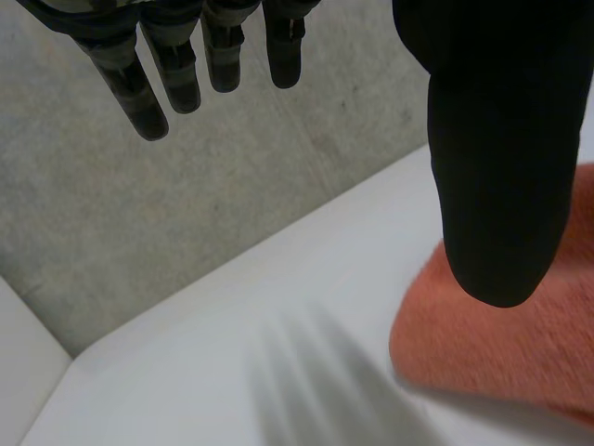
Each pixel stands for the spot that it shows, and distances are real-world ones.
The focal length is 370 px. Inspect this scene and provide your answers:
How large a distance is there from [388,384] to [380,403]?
15 mm

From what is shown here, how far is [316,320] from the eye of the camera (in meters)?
0.35

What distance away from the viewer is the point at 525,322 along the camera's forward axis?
20.4cm

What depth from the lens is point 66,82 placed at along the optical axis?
1.897ft

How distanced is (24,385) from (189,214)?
0.34 m

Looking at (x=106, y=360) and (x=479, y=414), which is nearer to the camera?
(x=479, y=414)

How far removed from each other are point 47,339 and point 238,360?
1.476 feet

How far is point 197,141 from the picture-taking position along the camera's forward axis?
2.115 ft

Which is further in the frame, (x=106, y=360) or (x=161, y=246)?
(x=161, y=246)

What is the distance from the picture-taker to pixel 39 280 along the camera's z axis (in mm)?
619

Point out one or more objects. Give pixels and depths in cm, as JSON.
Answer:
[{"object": "orange cloth", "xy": [501, 344], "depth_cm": 20.2}]

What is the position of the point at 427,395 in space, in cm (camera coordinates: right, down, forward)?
(7.7, 10.1, 21.6)

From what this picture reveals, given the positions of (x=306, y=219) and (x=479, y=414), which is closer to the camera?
(x=479, y=414)

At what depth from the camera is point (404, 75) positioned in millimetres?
722

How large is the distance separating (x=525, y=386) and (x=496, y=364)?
17mm

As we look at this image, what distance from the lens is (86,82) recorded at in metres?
0.58

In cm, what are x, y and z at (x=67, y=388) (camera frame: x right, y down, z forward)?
(-32.9, 23.2, 51.5)

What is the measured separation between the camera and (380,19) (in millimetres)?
689
